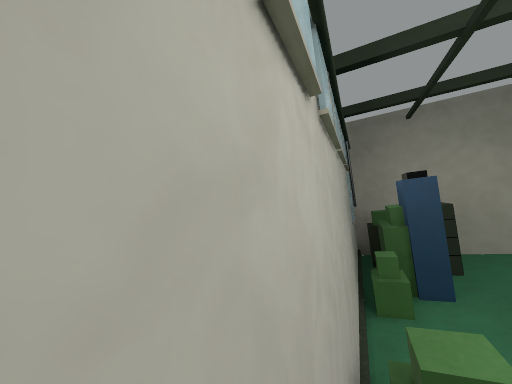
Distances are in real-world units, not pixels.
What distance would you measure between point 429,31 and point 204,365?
4.415 metres

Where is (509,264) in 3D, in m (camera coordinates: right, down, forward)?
(5.591, 1.599, 4.925)

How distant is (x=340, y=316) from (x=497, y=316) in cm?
347.9

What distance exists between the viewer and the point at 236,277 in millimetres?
366

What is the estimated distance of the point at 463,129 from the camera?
5927 mm

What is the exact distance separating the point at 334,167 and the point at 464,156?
5736mm

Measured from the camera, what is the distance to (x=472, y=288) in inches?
159.43

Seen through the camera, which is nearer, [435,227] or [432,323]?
[432,323]

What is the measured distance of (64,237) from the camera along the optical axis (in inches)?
6.36

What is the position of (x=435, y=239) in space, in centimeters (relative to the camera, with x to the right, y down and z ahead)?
(302.5, 80.1, 376.4)

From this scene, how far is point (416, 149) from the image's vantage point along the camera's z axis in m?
6.352

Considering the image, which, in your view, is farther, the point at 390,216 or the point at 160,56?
the point at 390,216

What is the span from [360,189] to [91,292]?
7.572 m

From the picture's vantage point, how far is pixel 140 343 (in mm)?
203

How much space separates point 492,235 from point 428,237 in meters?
3.649

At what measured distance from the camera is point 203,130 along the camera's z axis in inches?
13.12

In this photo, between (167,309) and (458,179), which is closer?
(167,309)

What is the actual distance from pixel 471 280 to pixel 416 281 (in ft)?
4.899

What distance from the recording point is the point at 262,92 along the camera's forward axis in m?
0.600

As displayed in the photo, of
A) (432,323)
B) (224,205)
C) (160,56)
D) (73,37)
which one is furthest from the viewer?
(432,323)

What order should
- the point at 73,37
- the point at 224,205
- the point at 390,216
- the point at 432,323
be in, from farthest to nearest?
the point at 390,216 > the point at 432,323 > the point at 224,205 > the point at 73,37

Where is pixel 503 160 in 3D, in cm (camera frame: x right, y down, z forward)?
(621.8, -79.1, 561.1)

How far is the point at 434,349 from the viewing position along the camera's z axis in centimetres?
133.7
